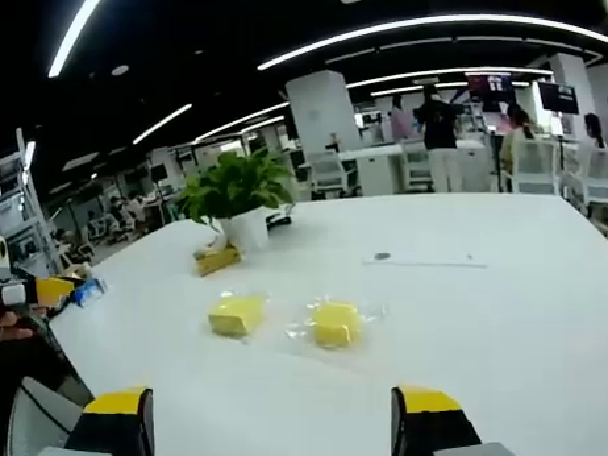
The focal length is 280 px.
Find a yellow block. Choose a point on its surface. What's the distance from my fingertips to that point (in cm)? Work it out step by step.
Where the fingertips would meet: at (294, 382), depth ≈ 12.8 cm
Yellow block: at (336, 319), depth ≈ 41.1 cm
Forward = object depth - fingertip depth = 41.1 - 12.8 = 28.3 cm
Right of the fingertips ≈ 8.7 cm
Down from the fingertips ≈ 2.2 cm
Straight-line distance = sqrt(forward^2 + right^2 + down^2) = sqrt(28.3^2 + 8.7^2 + 2.2^2) = 29.7 cm
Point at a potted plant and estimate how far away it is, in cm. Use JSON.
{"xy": [230, 194], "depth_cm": 74.4}
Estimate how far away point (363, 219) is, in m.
0.909
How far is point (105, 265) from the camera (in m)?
1.441
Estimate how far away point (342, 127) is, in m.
5.078
